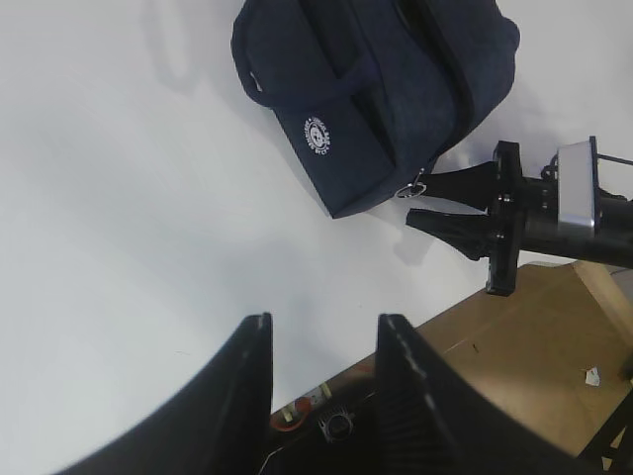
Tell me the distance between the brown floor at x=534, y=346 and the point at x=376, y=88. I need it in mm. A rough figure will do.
approx 1239 millimetres

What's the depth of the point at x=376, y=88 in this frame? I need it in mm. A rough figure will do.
I'd estimate 318 millimetres.

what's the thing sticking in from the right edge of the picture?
it's a black robot gripper with a pale grey section on its arm.

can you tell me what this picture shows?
a dark navy fabric item with a round white logo lies on a white surface, with a black robot gripper reaching in from the right, the camera's own dark gripper fingers at the bottom, and a brown floor showing past the edge.

